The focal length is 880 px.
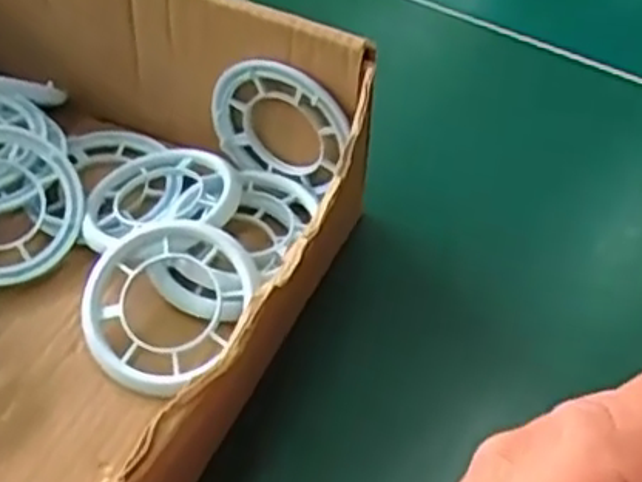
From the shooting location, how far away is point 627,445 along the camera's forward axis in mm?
145

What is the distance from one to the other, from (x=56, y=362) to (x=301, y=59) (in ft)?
0.413

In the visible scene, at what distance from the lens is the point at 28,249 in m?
0.300

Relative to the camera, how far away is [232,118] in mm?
319

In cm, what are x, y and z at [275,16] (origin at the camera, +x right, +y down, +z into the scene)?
(-1.5, -7.3, 28.7)

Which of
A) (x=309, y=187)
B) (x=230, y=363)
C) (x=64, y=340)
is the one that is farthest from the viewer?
(x=309, y=187)

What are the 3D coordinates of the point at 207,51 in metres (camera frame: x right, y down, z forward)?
(-0.040, -0.067, 0.312)

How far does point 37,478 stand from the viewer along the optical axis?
25.1 centimetres

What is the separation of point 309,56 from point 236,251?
0.222 feet

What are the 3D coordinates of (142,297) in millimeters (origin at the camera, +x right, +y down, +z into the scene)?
(-60, 19, 294)

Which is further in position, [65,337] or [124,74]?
[124,74]

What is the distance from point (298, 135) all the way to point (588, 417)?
0.598 feet

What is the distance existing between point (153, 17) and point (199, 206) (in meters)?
0.070

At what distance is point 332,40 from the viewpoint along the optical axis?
280 millimetres

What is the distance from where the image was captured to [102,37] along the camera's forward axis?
32.8 centimetres

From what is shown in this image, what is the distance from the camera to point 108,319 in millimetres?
279

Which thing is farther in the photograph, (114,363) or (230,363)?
(114,363)

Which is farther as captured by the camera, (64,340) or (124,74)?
(124,74)

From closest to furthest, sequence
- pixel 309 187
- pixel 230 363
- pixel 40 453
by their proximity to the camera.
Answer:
pixel 230 363 < pixel 40 453 < pixel 309 187

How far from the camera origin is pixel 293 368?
28.8 cm

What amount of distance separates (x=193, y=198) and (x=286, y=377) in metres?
0.072

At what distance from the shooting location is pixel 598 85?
0.404 metres

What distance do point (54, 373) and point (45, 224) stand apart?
58 millimetres
